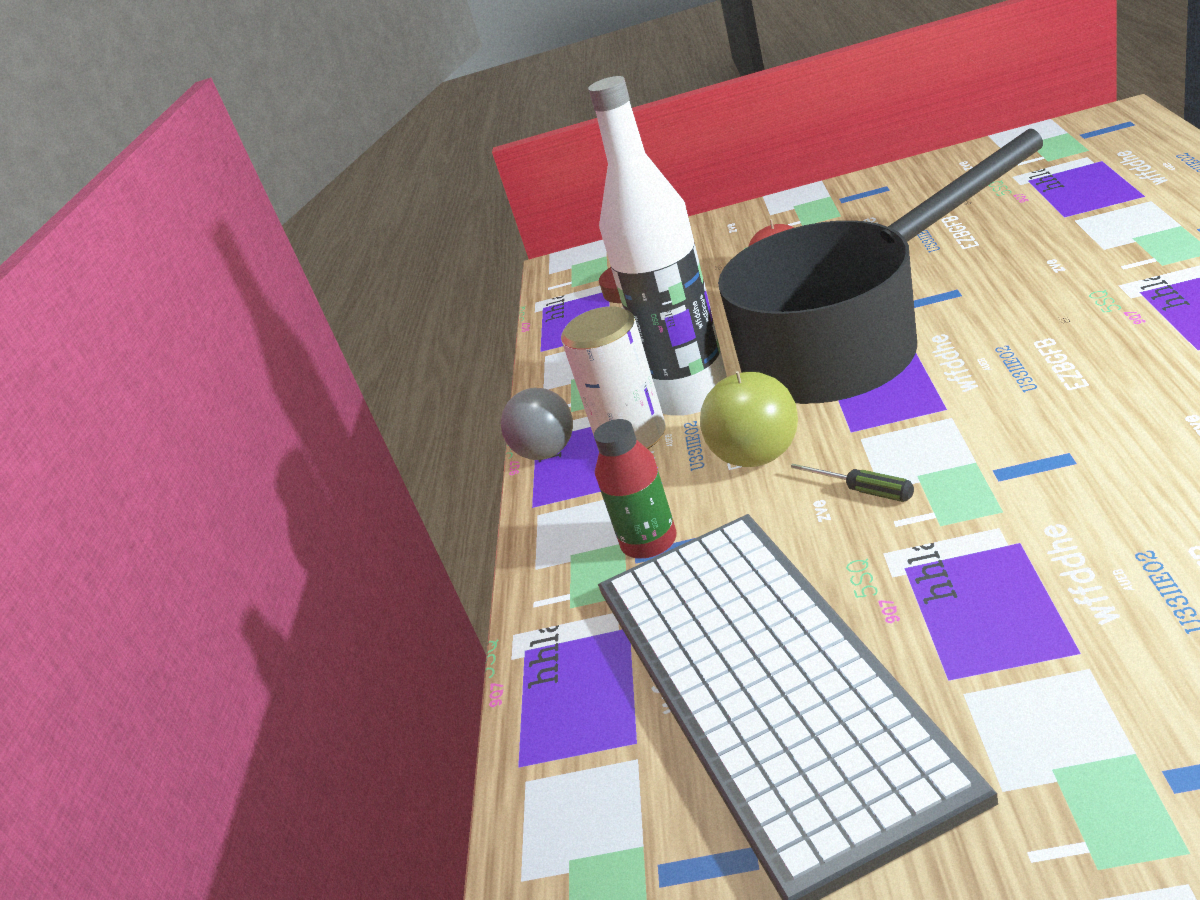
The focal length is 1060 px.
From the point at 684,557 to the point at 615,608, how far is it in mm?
67

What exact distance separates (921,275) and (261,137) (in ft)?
11.40

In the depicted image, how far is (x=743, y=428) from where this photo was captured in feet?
2.77

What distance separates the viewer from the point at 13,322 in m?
0.80

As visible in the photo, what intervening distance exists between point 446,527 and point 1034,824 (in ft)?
5.48

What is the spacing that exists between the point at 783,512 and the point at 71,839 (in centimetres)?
56.2

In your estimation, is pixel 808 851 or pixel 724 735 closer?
pixel 808 851

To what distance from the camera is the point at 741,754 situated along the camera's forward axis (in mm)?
637

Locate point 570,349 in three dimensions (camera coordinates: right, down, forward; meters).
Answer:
(-0.025, -0.085, 0.900)

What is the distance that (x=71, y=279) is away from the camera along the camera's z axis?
2.894 feet

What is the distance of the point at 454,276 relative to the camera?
319.9cm

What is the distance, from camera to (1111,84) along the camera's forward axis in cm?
137.4

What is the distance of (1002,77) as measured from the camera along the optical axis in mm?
1366

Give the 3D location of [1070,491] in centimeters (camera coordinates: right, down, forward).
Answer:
(34.0, 3.0, 76.5)

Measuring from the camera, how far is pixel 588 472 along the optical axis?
3.121ft

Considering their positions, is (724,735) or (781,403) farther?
(781,403)

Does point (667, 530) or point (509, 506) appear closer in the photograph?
point (667, 530)

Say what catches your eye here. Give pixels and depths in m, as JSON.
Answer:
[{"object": "ball", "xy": [536, 423], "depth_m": 0.944}, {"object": "keyboard", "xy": [791, 712], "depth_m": 0.652}]
